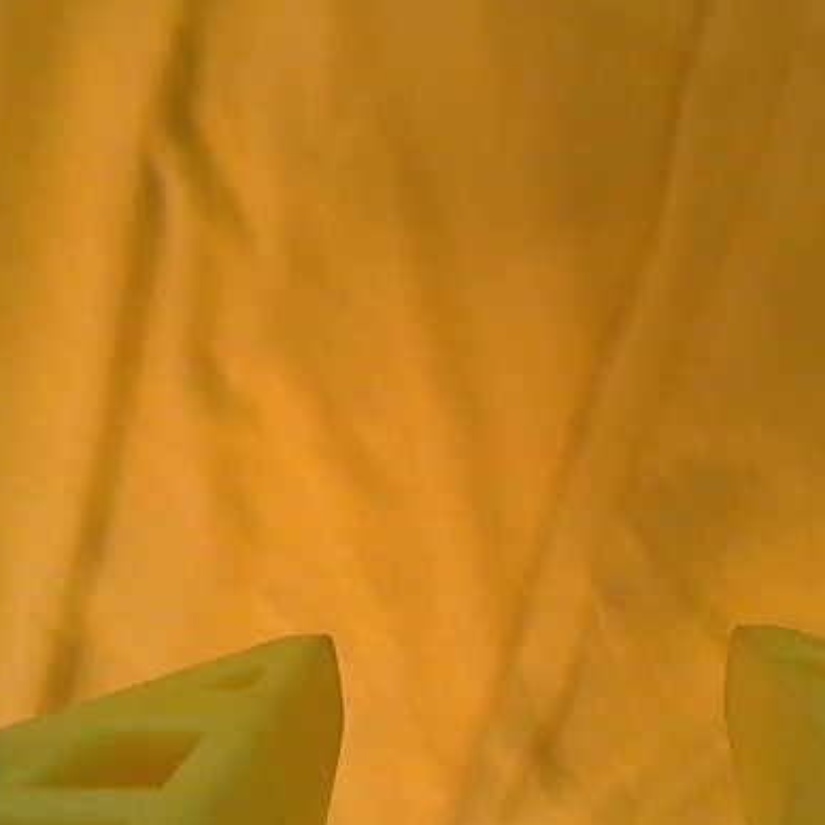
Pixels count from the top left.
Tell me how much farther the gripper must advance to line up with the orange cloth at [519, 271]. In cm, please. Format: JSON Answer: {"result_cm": 7.2}
